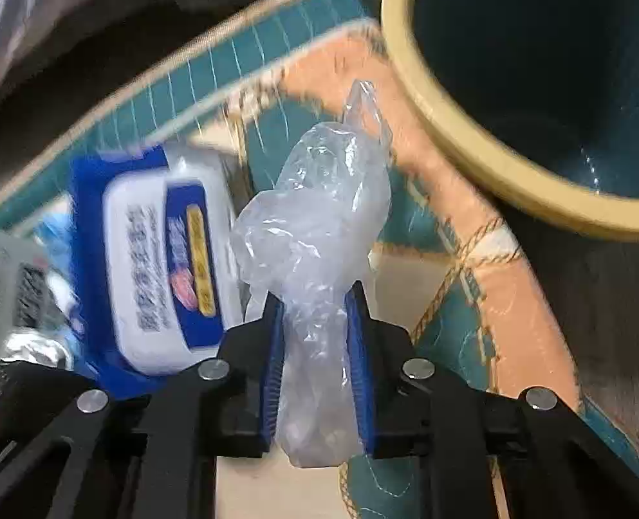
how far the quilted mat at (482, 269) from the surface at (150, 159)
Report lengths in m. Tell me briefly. Roughly 0.174 meters in a straight line.
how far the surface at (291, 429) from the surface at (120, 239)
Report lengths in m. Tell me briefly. Roughly 0.123 meters in a straight line.
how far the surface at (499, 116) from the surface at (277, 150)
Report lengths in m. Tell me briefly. Roughly 0.296 meters in a straight line.
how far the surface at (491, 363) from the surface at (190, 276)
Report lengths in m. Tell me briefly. Roughly 0.145 meters in a straight line.
